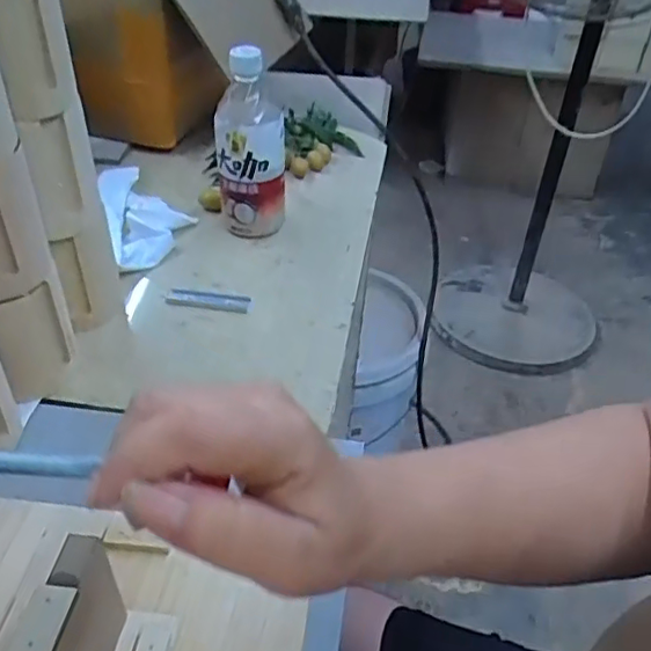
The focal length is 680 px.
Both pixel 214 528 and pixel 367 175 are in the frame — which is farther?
pixel 367 175

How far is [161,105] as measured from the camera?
818 millimetres

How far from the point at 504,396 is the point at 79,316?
1127mm

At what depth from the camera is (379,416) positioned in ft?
3.555

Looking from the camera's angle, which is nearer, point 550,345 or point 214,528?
point 214,528

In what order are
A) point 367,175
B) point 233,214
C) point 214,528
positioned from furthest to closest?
1. point 367,175
2. point 233,214
3. point 214,528

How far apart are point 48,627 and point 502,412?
1.301 meters

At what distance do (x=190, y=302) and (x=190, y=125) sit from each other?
1.013 ft

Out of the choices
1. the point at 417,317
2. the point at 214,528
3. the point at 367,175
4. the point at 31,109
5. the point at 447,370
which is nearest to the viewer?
the point at 214,528

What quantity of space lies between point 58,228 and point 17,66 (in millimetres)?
126

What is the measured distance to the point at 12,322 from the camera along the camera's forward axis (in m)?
0.489

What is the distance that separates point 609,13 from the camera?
4.521ft

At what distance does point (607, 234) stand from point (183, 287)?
1758mm

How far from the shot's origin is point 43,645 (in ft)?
0.907

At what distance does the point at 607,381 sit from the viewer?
5.278 ft

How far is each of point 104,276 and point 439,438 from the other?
980mm

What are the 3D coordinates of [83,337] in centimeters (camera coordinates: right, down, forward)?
(-20.9, 1.1, 59.0)

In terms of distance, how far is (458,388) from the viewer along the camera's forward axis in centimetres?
150.4

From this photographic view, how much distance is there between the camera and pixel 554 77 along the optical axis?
2.037 metres

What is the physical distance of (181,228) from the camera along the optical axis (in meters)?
0.717

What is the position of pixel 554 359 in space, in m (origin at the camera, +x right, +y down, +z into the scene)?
(0.543, 0.081, 1.619)

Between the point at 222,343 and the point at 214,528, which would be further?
the point at 222,343

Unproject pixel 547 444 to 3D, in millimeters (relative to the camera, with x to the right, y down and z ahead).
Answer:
(103, 55, 316)
